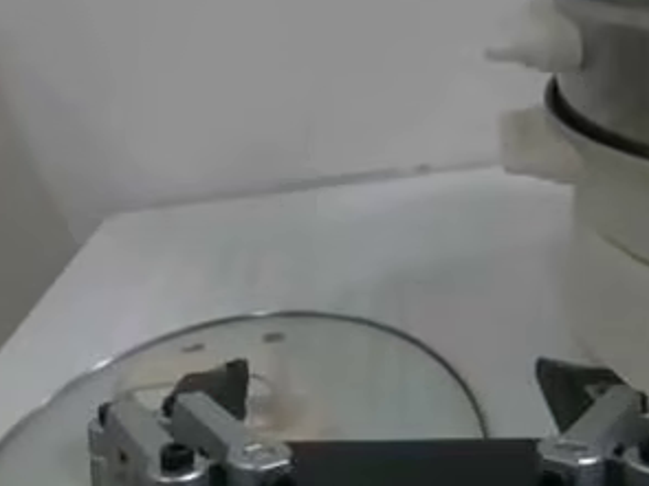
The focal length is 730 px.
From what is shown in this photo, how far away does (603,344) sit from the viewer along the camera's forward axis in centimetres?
38.3

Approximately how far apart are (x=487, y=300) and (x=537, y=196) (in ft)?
0.563

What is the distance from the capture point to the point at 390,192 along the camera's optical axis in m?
0.682

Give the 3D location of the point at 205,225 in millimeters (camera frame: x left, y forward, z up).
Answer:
(111, 685, 17)

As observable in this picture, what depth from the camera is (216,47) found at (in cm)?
67.7

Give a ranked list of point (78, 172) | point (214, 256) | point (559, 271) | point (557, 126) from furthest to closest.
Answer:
point (78, 172)
point (214, 256)
point (559, 271)
point (557, 126)

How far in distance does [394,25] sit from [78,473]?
0.455 m

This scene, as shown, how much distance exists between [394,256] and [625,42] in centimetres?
30.5

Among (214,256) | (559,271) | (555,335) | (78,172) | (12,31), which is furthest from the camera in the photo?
(78,172)

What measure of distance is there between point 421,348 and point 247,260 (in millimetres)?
208

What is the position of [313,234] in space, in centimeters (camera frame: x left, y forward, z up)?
(0.9, 63.0, 0.8)

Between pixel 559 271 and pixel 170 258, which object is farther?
pixel 170 258

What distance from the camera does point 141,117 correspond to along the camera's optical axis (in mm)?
713

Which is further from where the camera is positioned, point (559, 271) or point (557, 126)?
point (559, 271)

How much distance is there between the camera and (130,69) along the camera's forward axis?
27.26 inches

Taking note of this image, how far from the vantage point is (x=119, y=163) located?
736 mm

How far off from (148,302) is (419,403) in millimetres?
255

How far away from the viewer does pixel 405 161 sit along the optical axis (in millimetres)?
712

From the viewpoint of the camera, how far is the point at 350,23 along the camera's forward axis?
0.656 meters

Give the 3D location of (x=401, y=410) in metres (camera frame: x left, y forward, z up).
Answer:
(-0.043, 0.405, -0.092)

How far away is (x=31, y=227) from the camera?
30.49 inches

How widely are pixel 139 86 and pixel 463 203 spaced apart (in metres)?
0.329

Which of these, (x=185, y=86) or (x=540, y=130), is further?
(x=185, y=86)
